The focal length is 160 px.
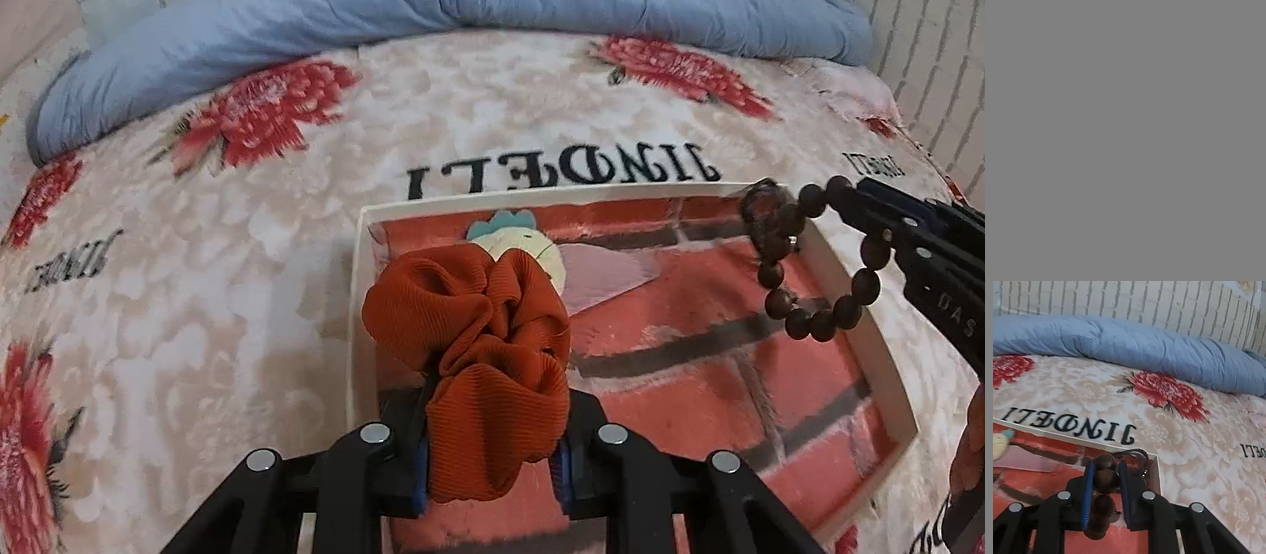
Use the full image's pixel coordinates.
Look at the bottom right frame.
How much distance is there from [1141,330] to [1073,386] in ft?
1.358

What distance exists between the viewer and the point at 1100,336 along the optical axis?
0.543 m

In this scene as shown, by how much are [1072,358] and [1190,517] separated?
0.608m

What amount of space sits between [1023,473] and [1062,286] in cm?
102.6

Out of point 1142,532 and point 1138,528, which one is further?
point 1142,532

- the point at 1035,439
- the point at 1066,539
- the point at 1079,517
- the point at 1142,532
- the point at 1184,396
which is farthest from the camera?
the point at 1184,396

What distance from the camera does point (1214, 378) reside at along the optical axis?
0.593m

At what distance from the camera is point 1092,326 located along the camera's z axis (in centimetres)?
55.9

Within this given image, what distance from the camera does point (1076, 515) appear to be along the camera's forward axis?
0.061 metres

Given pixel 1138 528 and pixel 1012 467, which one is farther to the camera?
pixel 1012 467

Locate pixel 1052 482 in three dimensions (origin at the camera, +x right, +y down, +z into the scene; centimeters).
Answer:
(-10.7, 9.3, 19.7)

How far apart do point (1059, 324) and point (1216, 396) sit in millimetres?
692

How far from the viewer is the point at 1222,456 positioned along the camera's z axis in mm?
323

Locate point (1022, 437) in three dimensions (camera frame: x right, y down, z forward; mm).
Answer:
(-178, 34, 227)

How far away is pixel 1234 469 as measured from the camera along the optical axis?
0.301 meters

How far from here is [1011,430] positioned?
214mm

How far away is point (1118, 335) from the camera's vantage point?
561mm
